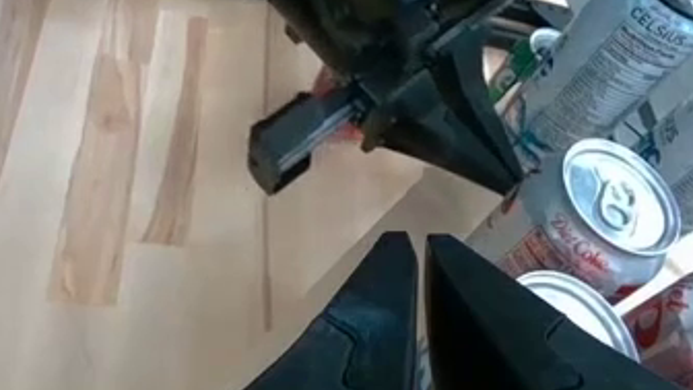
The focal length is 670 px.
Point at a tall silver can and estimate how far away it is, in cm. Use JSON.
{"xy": [650, 15], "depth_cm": 30.5}
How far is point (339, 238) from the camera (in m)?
0.52
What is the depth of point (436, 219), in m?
0.38
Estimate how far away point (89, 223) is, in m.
0.46
